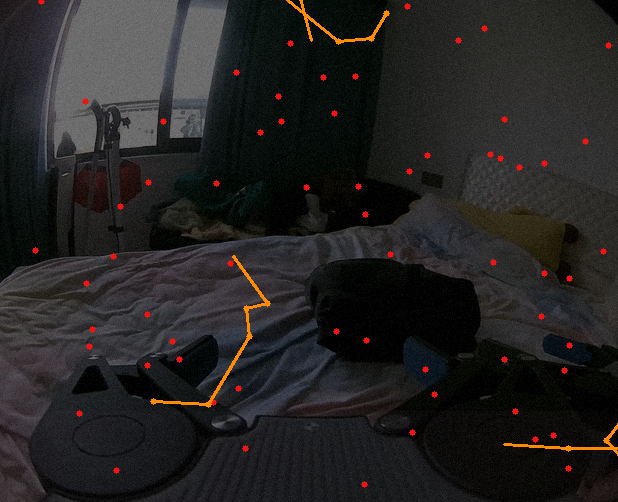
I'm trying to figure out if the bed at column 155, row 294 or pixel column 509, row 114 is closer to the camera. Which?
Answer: bed at column 155, row 294
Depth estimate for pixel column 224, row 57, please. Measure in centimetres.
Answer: 139.2
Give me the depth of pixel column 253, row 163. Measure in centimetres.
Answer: 178.7
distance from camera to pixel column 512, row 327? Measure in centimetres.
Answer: 57.9
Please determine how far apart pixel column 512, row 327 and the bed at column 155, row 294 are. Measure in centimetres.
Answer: 84.5
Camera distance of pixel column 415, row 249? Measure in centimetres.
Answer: 100.2
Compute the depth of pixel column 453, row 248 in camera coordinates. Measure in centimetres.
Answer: 100.9
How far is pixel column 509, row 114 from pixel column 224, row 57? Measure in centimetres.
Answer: 168.4
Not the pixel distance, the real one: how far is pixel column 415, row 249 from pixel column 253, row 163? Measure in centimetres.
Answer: 125.5
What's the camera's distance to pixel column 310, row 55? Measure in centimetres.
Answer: 160.7
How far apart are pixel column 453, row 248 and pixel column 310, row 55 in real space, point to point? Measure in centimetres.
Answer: 161.6
